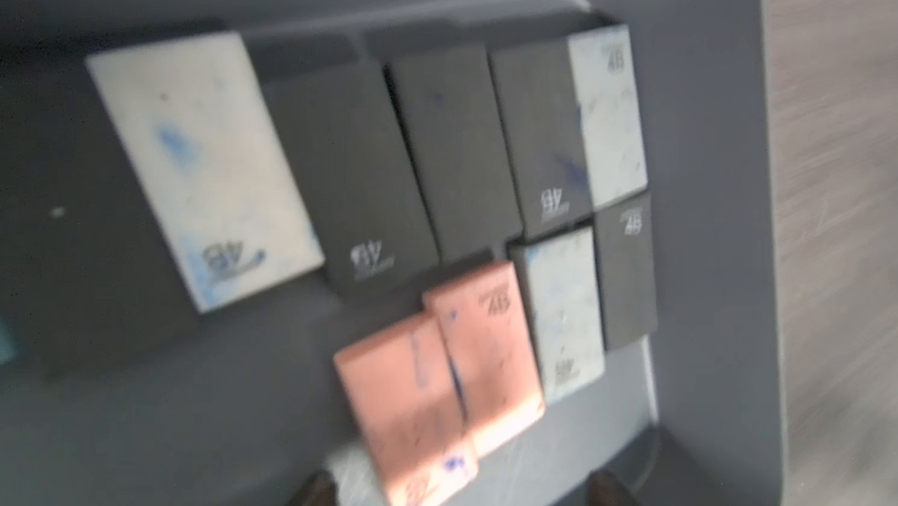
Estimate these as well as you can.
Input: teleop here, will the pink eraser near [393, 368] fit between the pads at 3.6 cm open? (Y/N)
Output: Y
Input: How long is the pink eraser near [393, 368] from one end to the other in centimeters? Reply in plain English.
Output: The estimated length of the pink eraser near [393, 368] is 4.5 cm.
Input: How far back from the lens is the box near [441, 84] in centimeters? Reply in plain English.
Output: Judging by eye, the box near [441, 84] is 9.1 cm from the camera.
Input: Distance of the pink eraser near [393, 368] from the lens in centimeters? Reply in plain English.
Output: The estimated depth of the pink eraser near [393, 368] from the camera is 9.3 cm.
